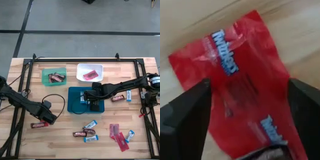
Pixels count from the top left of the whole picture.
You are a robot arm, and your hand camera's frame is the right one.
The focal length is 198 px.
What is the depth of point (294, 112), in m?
0.10
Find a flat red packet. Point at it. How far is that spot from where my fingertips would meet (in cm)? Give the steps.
Where the fingertips would meet: pixel (250, 86), depth ≈ 11.0 cm
Flat red packet: pixel (240, 87), depth ≈ 11.2 cm
Forward = object depth − fingertip depth = 11.2 − 11.0 = 0.2 cm
Right of the fingertips ≈ -0.6 cm
Down from the fingertips ≈ 0.1 cm
Total distance = √(forward² + right² + down²) = √(0.2² + (-0.6)² + 0.1²) = 0.6 cm
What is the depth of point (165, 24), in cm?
11.4
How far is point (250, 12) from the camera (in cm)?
10.9
